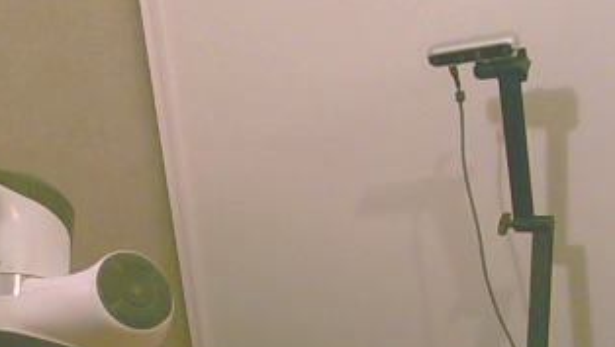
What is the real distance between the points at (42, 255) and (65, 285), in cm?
4.1
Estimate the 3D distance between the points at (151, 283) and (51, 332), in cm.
8.9
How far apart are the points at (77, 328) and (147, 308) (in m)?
0.058
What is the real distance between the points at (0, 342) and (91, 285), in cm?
8.2
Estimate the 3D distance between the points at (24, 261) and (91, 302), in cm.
6.9
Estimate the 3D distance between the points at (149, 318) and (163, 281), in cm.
3.9
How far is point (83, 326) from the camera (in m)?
0.606
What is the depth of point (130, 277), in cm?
61.7
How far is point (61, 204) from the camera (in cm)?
66.8
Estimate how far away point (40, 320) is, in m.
0.601
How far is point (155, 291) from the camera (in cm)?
62.6
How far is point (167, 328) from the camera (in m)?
0.632
